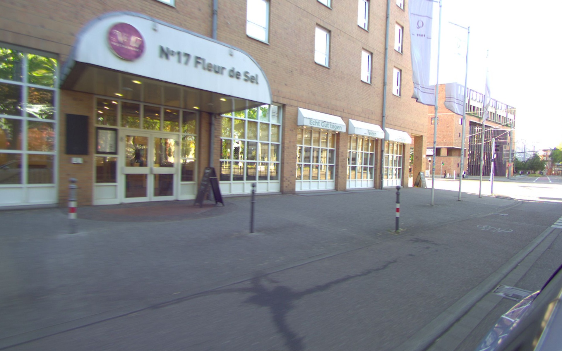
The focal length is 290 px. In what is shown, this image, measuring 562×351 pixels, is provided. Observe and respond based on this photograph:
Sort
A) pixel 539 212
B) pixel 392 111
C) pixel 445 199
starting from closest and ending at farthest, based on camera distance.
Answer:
pixel 539 212 < pixel 445 199 < pixel 392 111

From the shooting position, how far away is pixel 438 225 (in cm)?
753

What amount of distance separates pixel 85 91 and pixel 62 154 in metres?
1.67

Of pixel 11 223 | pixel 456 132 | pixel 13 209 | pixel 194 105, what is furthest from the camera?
pixel 456 132

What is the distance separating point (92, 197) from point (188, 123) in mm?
4441

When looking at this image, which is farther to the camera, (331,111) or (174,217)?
(331,111)

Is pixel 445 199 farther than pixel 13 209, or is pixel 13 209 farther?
pixel 445 199

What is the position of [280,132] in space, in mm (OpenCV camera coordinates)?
(160, -1667, 12503)

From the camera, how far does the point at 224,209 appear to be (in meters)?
8.09

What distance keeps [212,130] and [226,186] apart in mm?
2128

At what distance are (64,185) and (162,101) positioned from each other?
11.2 ft

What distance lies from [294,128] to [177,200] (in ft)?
19.1

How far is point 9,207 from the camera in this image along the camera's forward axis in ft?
22.4

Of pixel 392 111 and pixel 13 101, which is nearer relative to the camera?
pixel 13 101

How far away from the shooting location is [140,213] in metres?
7.07

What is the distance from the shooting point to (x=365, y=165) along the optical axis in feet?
59.5

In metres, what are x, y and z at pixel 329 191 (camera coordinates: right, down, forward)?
(2.56, 0.90, 14.29)

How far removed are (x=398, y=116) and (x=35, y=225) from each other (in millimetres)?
19112

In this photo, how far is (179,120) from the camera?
9588 mm

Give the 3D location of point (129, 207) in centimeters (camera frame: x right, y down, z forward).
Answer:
(-410, 95, 805)

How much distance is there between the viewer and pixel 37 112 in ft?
33.4

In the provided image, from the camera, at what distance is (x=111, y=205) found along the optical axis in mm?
8167

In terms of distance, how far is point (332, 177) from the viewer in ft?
50.2
